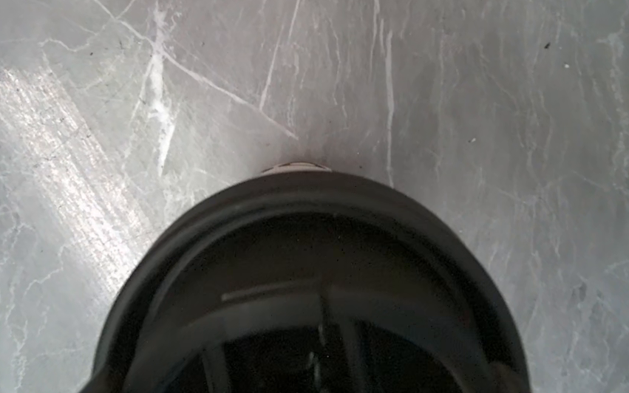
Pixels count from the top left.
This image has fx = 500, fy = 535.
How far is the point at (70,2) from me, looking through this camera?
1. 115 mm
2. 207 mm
2. 207 mm

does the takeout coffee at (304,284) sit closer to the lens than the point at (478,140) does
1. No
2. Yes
2. Yes

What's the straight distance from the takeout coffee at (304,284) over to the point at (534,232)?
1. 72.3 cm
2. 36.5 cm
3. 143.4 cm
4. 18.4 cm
4. 18.4 cm

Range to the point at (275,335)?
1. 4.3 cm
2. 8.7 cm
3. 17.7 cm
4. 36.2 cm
2. 8.7 cm

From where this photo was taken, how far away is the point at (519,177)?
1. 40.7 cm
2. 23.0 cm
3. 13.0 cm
2. 23.0 cm

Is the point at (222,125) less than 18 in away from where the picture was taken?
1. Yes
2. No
1. Yes

